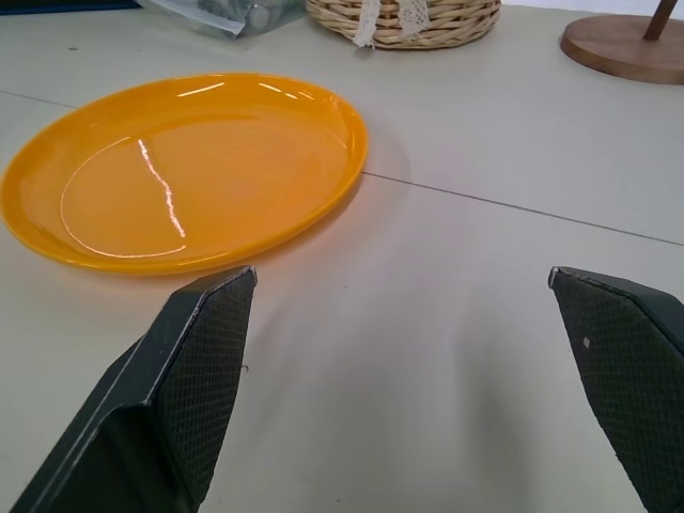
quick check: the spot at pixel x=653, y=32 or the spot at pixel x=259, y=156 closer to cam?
The spot at pixel x=259, y=156, it seems.
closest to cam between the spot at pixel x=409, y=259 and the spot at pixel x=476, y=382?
The spot at pixel x=476, y=382 is the nearer one.
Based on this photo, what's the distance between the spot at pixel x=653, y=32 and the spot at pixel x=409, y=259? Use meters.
They're about 0.372 meters apart.
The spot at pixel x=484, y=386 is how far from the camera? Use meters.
Roughly 0.150 meters.
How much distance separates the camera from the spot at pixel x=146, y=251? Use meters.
About 0.201 meters.
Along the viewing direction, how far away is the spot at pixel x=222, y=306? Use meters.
0.082 meters or so.
